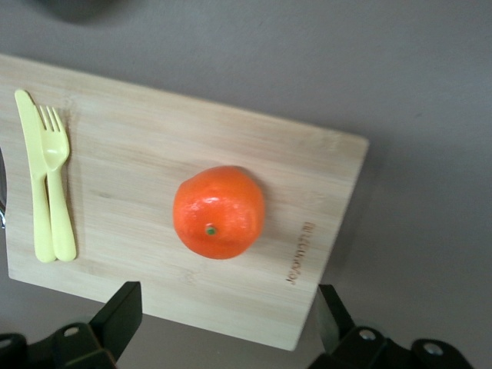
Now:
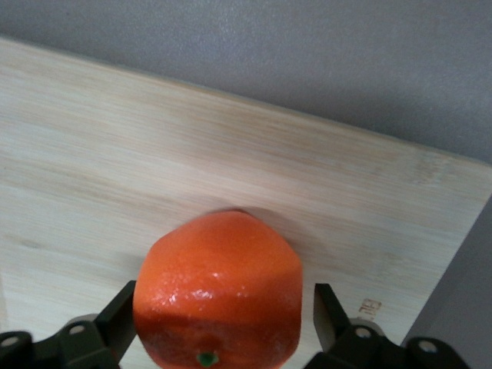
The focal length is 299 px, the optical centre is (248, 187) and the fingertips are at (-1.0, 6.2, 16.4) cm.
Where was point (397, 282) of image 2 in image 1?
[321, 210]
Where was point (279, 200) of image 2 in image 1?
[250, 161]
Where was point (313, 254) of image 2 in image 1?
[271, 193]
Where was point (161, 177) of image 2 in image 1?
[184, 150]
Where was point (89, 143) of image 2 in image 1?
[144, 132]
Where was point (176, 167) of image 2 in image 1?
[192, 144]
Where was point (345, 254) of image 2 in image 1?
[290, 193]
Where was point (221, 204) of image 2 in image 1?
[217, 164]
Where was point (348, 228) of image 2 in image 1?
[290, 177]
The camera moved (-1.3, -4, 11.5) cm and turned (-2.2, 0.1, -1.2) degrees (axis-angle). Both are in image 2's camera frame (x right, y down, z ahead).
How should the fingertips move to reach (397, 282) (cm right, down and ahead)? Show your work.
Same point in image 1: (321, 210)
Lens distortion: small
With the camera's turn undone = (321, 210) rotated by (2.2, -0.1, 1.2) degrees = (320, 200)
Disparity in y = 200 - 282 = -82 px
Pixels from centre = 200 - 187 = 13 px
Depth = (focal length * move down - pixels from centre * move ahead) / disparity = (299 * (-4) - 13 * 11.5) / (-82) = (-1196 - 149.5) / (-82) = -1345.5 / (-82) = 16.4 cm
Right of the camera = (x - centre x) * depth / focal length = (397 - 248) * 16.4 / 299 = 8.2 cm
Down from the camera = (y - centre y) * depth / focal length = (282 - 187) * 16.4 / 299 = 5.2 cm
Offset = (right, down, depth) - fingertips = (8.2, 5.2, 16.4) - (-1.0, 6.2, 16.4) = (9.2, -1.0, 0.0) cm
Between the fingers? no
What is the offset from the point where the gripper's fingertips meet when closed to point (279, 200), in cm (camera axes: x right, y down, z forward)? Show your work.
Same point in image 1: (250, 161)
Lens distortion: small
With the camera's turn undone = (250, 161) rotated by (2.2, -0.1, 1.2) degrees = (250, 149)
Disparity in y = 149 - 200 = -51 px
Pixels from centre = 149 - 187 = -38 px
Depth = (focal length * move down - pixels from centre * move ahead) / disparity = (299 * (-4) - (-38) * 11.5) / (-51) = (-1196 - (-437)) / (-51) = -759 / (-51) = 14.9 cm
Right of the camera = (x - centre x) * depth / focal length = (279 - 248) * 14.9 / 299 = 1.5 cm
Down from the camera = (y - centre y) * depth / focal length = (200 - 187) * 14.9 / 299 = 0.6 cm
Offset = (right, down, depth) - fingertips = (1.5, 0.6, 14.9) - (-1.0, 6.2, 16.4) = (2.5, -5.6, -1.5) cm
Between the fingers? no
